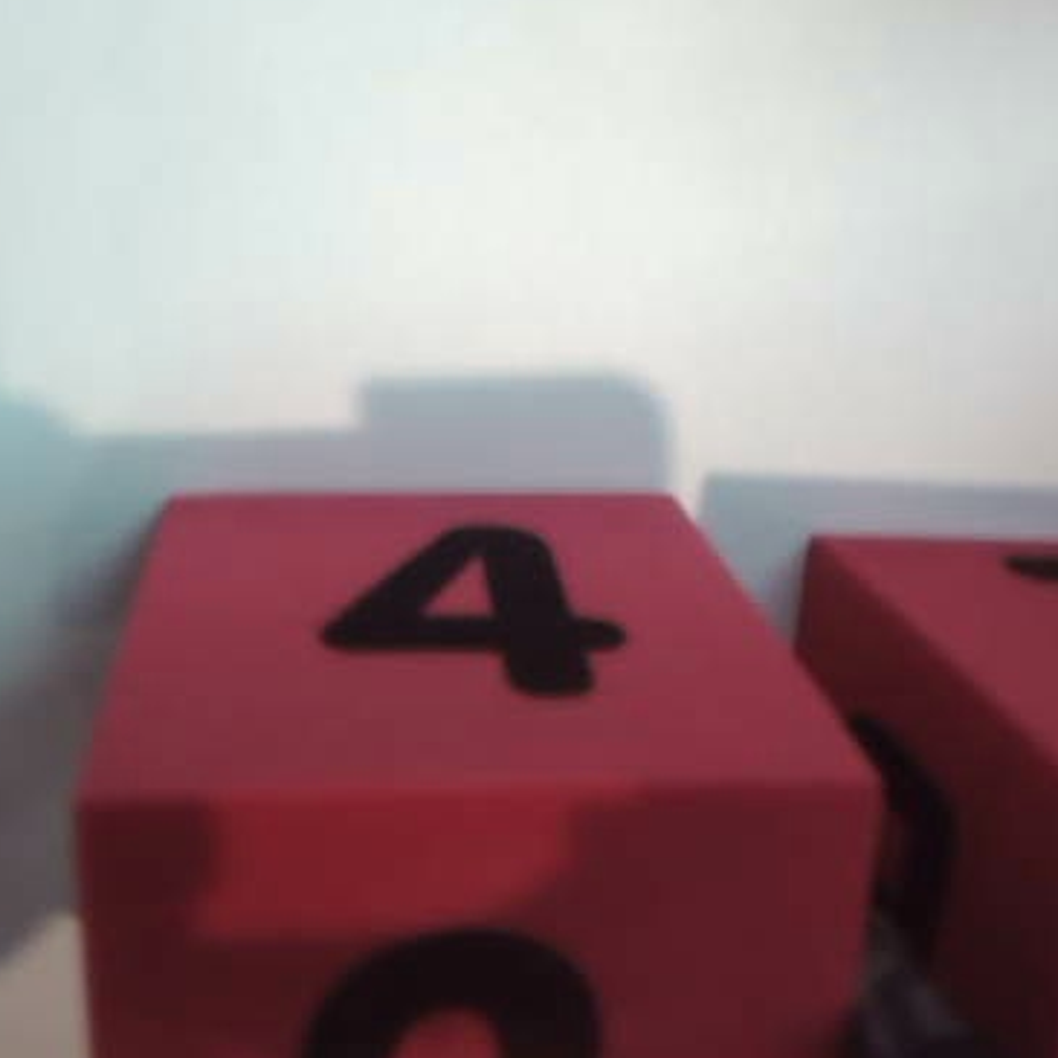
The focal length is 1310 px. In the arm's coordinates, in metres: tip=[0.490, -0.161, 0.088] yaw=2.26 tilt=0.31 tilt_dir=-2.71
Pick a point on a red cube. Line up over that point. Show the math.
Red cube: pixel (471, 792)
Where the gripper would land: (267, 924)
Offset right in the image ≈ 0.013 m
Offset up in the image ≈ 0.017 m
Image right, in the arm's axes = (cos(yaw), sin(yaw)) = (cos(2.26), sin(2.26)) = (-0.636, 0.772)
Image up, in the arm's axes = (-sin(yaw), cos(yaw)) = (-0.772, -0.636)
Move = offset right * image right + offset up * image up = 0.013 * (-0.636, 0.772) + 0.017 * (-0.772, -0.636) = (-0.021, -0.001) m
Goal = tip + move = (0.490, -0.161) + (-0.021, -0.001) = (0.469, -0.162) m
Length of the move = sqrt((-0.021)^2 + (-0.001)^2) = 0.021 m
Lined up to begin with (within 0.02 m)? 0.021 >= 0.02, so no
